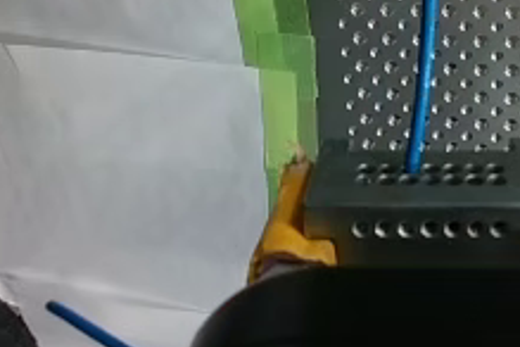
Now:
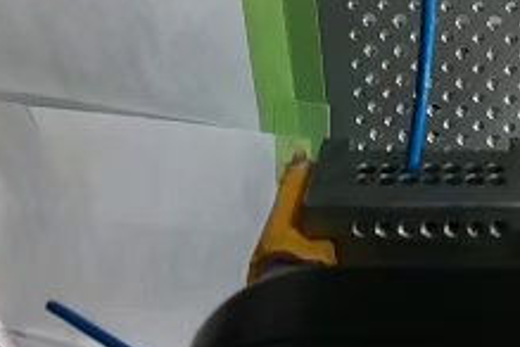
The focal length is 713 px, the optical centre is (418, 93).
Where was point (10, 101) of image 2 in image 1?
out of view
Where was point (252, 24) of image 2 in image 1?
out of view
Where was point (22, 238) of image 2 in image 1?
[7, 181]
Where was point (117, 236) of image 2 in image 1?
[103, 176]
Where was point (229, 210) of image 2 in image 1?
[215, 147]
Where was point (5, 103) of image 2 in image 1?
out of view
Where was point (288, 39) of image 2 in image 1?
out of view
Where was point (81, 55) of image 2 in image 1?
out of view
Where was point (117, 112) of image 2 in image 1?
[97, 49]
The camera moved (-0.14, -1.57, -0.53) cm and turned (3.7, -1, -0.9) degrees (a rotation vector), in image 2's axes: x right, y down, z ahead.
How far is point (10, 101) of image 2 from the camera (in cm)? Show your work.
Match in image 1: out of view, so can't triangulate
Estimated depth ≈ 54.1 cm
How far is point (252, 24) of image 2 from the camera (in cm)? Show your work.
Match in image 1: out of view, so can't triangulate
Estimated depth ≈ 46.9 cm
